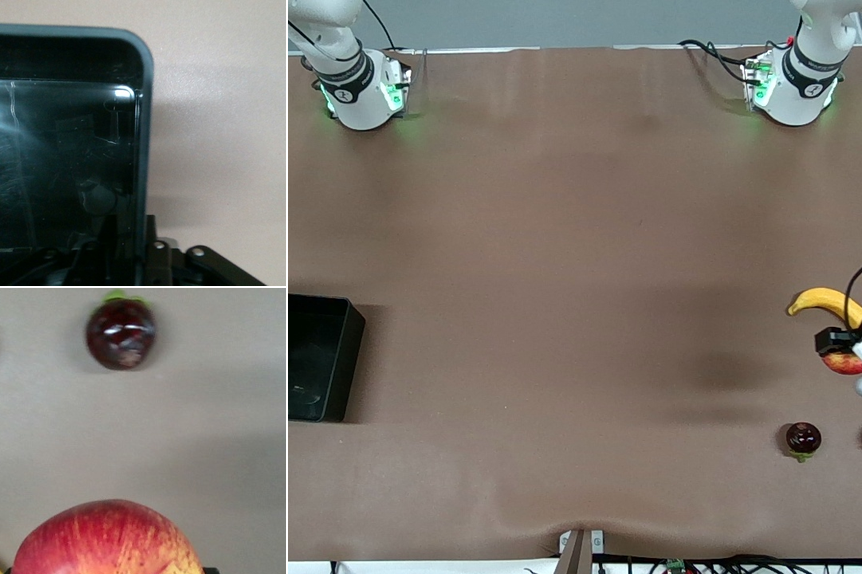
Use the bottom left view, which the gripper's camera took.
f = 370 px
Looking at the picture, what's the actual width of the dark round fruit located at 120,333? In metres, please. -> 0.055m
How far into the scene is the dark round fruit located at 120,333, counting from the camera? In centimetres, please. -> 29.9cm
